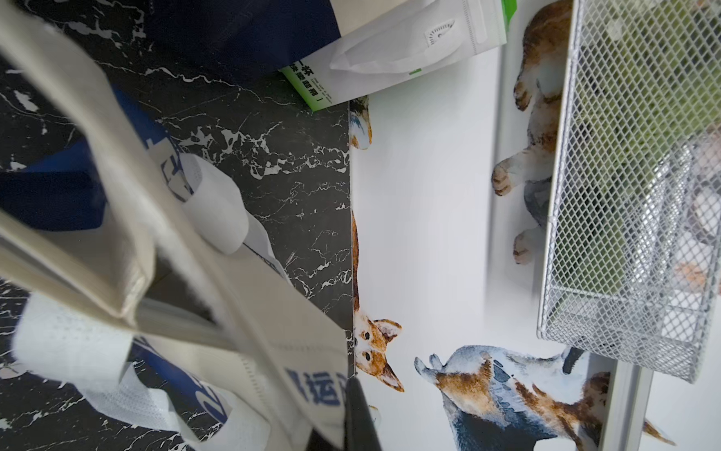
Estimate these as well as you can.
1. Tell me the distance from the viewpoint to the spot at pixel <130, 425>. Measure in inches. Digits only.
10.6
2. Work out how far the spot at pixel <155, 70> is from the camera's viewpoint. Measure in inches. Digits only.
10.5
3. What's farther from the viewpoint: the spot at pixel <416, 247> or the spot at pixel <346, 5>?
spot at pixel <416, 247>
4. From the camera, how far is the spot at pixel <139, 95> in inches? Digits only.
10.1
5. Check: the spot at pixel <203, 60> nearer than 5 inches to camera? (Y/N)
N
